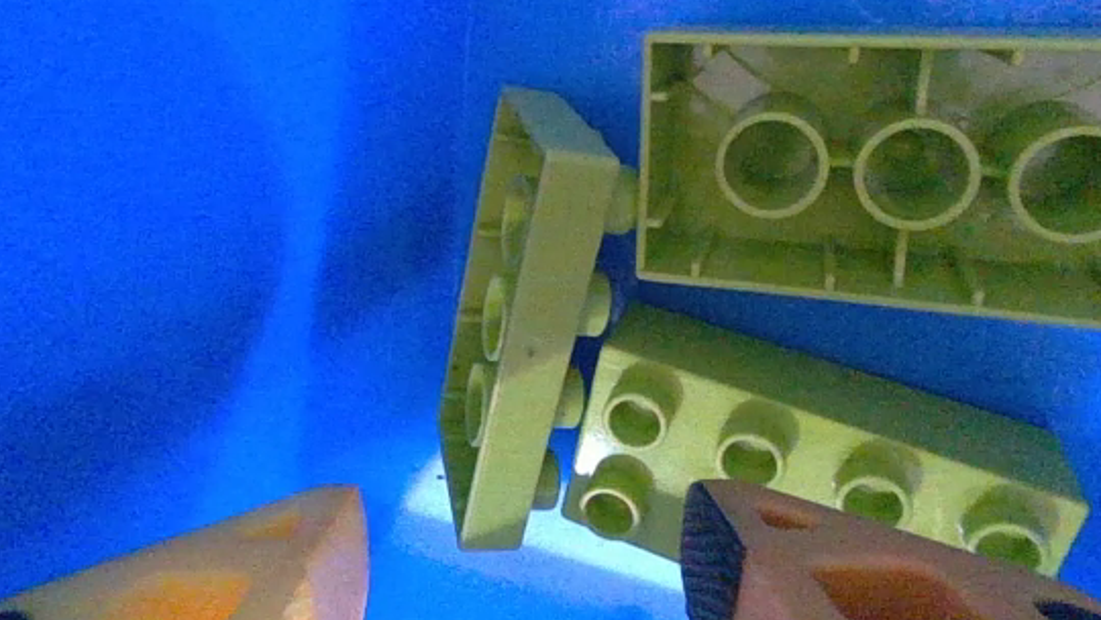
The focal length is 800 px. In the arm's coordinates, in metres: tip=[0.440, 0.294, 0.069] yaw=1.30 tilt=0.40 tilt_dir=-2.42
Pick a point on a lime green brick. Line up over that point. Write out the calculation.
Lime green brick: at (696, 400)
Where the gripper would land: (568, 450)
Gap right in the picture ≈ 0.016 m
Gap up in the picture ≈ 0.007 m
Picture right, in the arm's axes = (cos(yaw), sin(yaw)) = (cos(1.30), sin(1.30)) = (0.267, 0.964)
Picture up, in the arm's axes = (-sin(yaw), cos(yaw)) = (-0.964, 0.267)
Move = gap right · picture right + gap up · picture up = 0.016 · (0.267, 0.964) + 0.007 · (-0.964, 0.267) = (-0.002, 0.017) m
Goal = tip + move = (0.440, 0.294) + (-0.002, 0.017) = (0.438, 0.311) m
Distance to move = √((-0.002)² + 0.017²) = 0.017 m
Lined up to begin with (within 0.02 m)? 0.017 < 0.02, so yes
